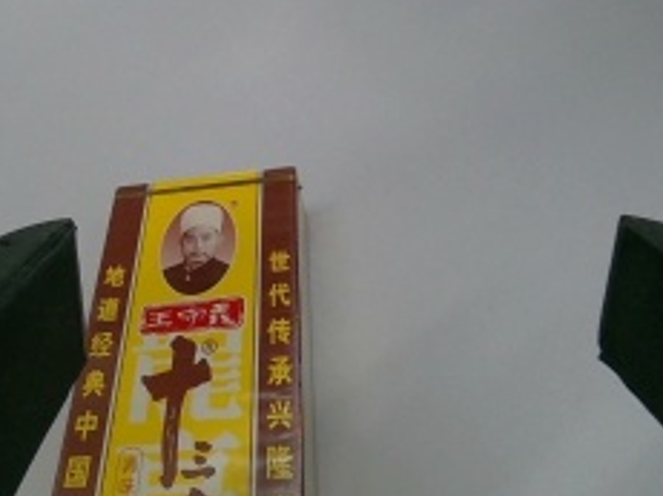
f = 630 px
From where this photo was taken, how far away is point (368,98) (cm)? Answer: 24.0 centimeters
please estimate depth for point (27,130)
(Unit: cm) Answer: 25.1 centimeters
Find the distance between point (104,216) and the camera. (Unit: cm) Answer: 21.9 centimeters
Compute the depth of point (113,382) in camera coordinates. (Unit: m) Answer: 0.155 meters
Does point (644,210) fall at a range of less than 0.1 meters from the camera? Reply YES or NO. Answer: NO
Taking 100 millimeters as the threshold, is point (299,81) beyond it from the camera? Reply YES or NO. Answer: YES
